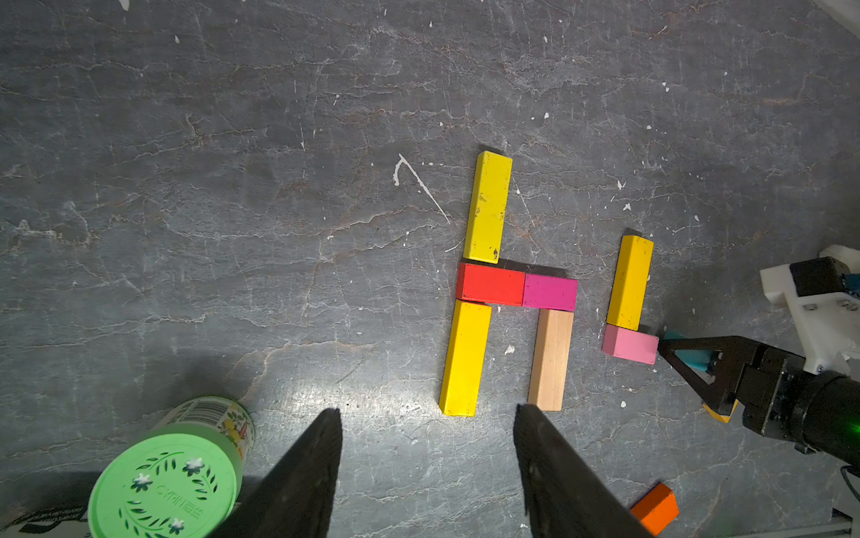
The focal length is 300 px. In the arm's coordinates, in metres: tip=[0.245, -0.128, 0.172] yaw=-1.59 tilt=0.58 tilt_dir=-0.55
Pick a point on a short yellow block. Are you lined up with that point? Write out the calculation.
Short yellow block: pixel (637, 249)
Spot straight below the gripper: (368, 330)
Offset right in the image ≈ 0.274 m
Offset up in the image ≈ 0.063 m
Image right, in the arm's axes = (cos(yaw), sin(yaw)) = (cos(-1.59), sin(-1.59)) = (-0.019, -1.000)
Image up, in the arm's axes = (-sin(yaw), cos(yaw)) = (1.000, -0.019)
Move = offset right × image right + offset up × image up = 0.274 × (-0.019, -1.000) + 0.063 × (1.000, -0.019) = (0.058, -0.275) m
New position = tip + move = (0.245, -0.128) + (0.058, -0.275) = (0.303, -0.403) m
Distance to move = √(0.058² + (-0.275)²) = 0.281 m
Lined up (within 0.02 m)? 0.281 ≥ 0.02, so no
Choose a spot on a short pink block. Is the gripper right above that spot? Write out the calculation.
Short pink block: pixel (628, 344)
Spot straight below the gripper: (368, 330)
Offset right in the image ≈ 0.262 m
Offset up in the image ≈ -0.028 m
Image right, in the arm's axes = (cos(yaw), sin(yaw)) = (cos(-1.59), sin(-1.59)) = (-0.019, -1.000)
Image up, in the arm's axes = (-sin(yaw), cos(yaw)) = (1.000, -0.019)
Move = offset right × image right + offset up × image up = 0.262 × (-0.019, -1.000) + (-0.028) × (1.000, -0.019) = (-0.033, -0.261) m
New position = tip + move = (0.245, -0.128) + (-0.033, -0.261) = (0.212, -0.389) m
Distance to move = √((-0.033)² + (-0.261)²) = 0.263 m
Lined up (within 0.02 m)? 0.263 ≥ 0.02, so no
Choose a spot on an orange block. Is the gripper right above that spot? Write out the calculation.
Orange block: pixel (655, 510)
Spot straight below the gripper: (368, 330)
Offset right in the image ≈ 0.303 m
Offset up in the image ≈ -0.199 m
Image right, in the arm's axes = (cos(yaw), sin(yaw)) = (cos(-1.59), sin(-1.59)) = (-0.019, -1.000)
Image up, in the arm's axes = (-sin(yaw), cos(yaw)) = (1.000, -0.019)
Move = offset right × image right + offset up × image up = 0.303 × (-0.019, -1.000) + (-0.199) × (1.000, -0.019) = (-0.205, -0.299) m
New position = tip + move = (0.245, -0.128) + (-0.205, -0.299) = (0.040, -0.427) m
Distance to move = √((-0.205)² + (-0.299)²) = 0.363 m
Lined up (within 0.02 m)? 0.363 ≥ 0.02, so no
